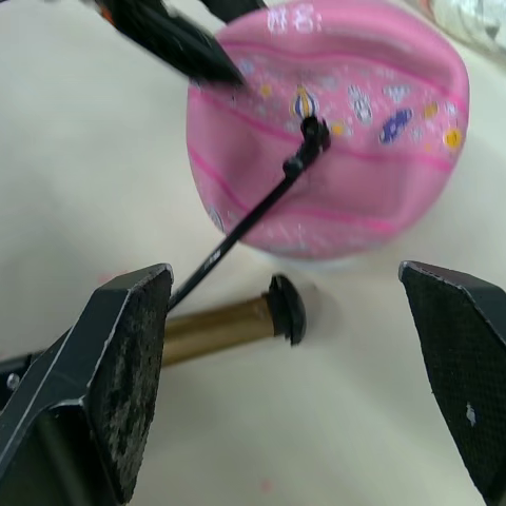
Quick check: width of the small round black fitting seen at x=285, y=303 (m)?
0.020 meters
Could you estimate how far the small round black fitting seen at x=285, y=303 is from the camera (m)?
0.251 meters
